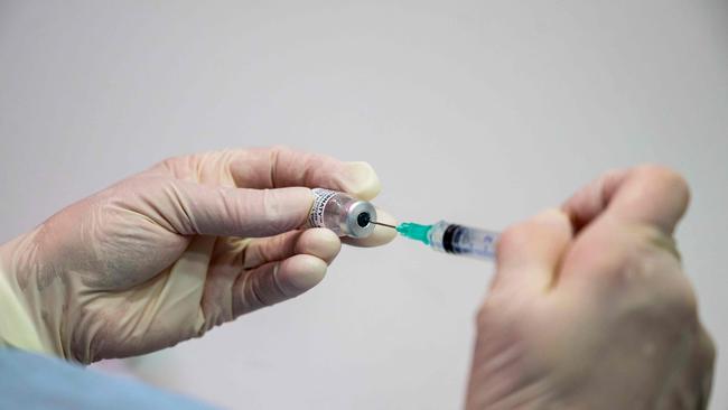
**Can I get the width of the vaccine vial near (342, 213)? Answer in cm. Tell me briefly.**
roughly 1.5 centimeters

